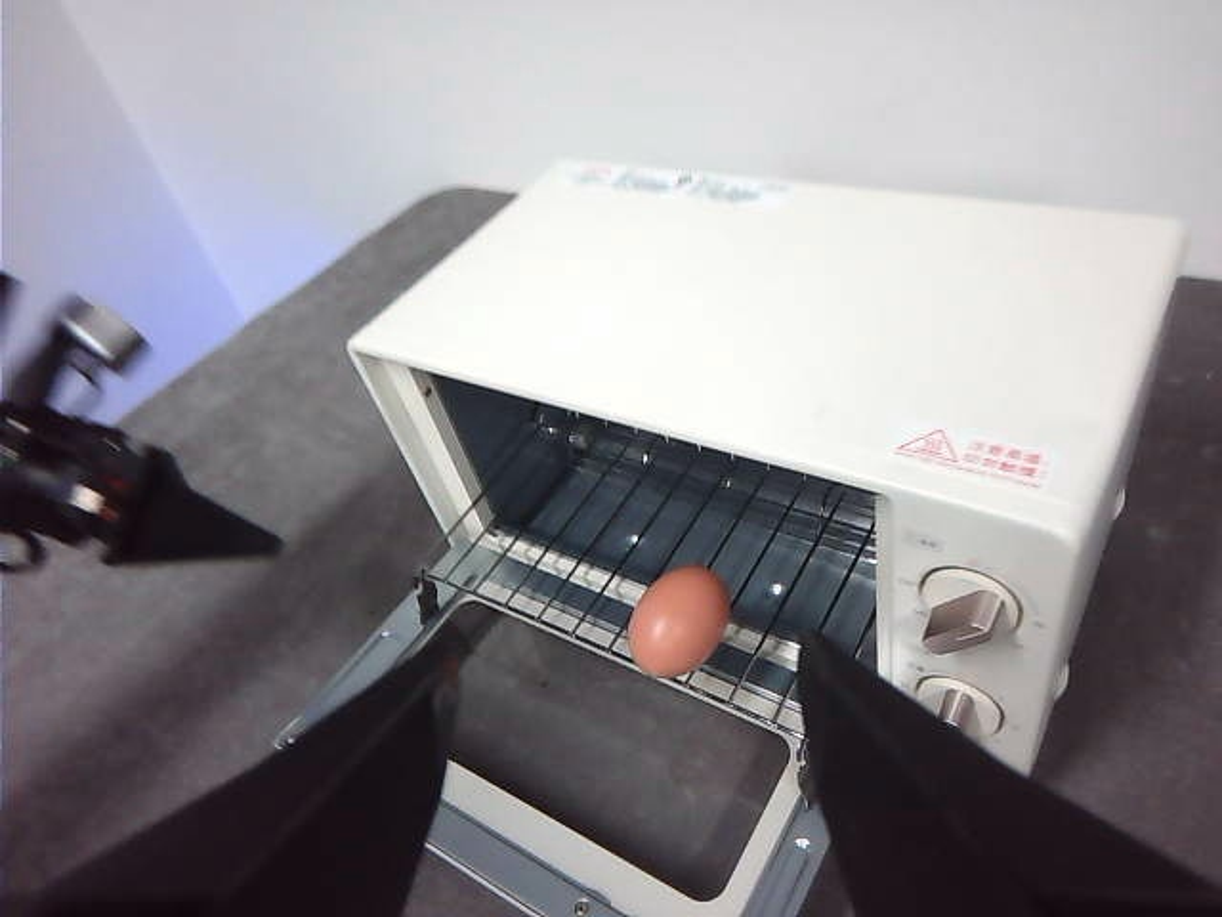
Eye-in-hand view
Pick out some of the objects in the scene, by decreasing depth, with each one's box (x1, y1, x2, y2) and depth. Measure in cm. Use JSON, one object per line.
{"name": "brown egg", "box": [628, 565, 729, 676], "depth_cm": 41.9}
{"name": "white toaster oven", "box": [281, 162, 1184, 915], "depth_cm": 32.8}

